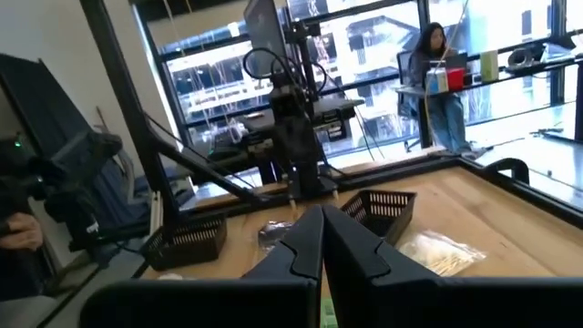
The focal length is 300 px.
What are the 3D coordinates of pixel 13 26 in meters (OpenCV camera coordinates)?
(-2.248, -1.083, 2.325)

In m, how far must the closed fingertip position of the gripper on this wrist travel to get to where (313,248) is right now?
0.039

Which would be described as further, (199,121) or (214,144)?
(199,121)

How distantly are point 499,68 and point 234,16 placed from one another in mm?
2536

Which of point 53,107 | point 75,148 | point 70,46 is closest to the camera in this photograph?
point 75,148

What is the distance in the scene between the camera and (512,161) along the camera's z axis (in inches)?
23.29

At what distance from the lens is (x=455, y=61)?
221.6cm

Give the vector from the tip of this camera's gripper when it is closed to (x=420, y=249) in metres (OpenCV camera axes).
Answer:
(0.164, 0.102, 0.309)

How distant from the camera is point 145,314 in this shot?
0.117ft

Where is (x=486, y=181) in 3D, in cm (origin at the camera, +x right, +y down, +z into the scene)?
(39.4, 3.7, 61.2)

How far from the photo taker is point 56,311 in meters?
1.926

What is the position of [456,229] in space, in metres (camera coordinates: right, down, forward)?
(0.261, 0.107, 0.482)

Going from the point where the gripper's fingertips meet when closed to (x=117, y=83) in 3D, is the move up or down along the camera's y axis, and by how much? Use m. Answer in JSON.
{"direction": "up", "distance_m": 0.191}

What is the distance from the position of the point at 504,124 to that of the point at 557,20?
120.2 centimetres

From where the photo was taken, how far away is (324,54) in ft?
10.956

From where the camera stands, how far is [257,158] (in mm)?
551

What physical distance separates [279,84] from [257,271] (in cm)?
52.9

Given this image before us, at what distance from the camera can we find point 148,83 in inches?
125.16

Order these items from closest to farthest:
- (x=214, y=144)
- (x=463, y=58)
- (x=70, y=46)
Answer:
(x=214, y=144) < (x=463, y=58) < (x=70, y=46)

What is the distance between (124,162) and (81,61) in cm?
117.5

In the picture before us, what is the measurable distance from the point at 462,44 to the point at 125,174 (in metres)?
3.715

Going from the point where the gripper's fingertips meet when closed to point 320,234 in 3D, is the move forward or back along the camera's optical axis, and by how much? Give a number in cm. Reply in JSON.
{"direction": "back", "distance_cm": 3.0}

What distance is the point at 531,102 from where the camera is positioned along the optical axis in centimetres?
332.0

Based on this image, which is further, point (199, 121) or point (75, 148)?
point (199, 121)

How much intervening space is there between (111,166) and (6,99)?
86.4 centimetres

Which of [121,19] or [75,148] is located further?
[121,19]

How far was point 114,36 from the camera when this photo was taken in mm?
611
